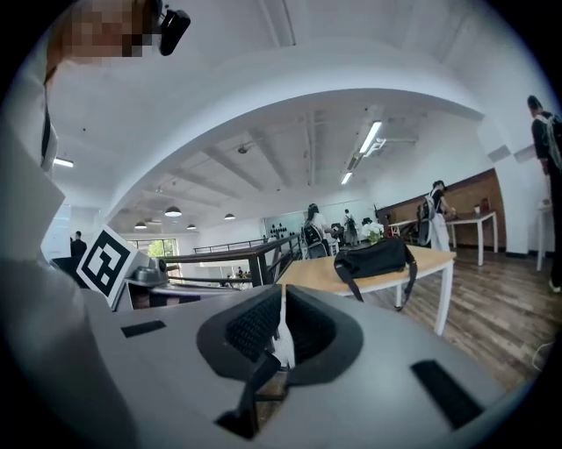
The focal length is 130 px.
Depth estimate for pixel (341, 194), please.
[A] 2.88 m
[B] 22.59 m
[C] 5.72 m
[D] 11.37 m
C

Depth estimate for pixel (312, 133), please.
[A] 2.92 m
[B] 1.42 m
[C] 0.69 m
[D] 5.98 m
A

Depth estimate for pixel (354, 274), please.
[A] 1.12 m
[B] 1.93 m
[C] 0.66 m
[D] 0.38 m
C

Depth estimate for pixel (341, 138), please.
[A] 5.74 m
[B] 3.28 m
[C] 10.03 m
B

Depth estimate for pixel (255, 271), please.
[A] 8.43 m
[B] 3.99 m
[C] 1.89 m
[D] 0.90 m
D

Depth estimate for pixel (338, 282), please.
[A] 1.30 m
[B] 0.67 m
B

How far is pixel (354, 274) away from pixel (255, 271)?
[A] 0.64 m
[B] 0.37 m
A

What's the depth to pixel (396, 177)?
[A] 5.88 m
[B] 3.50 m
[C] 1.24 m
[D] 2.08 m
B

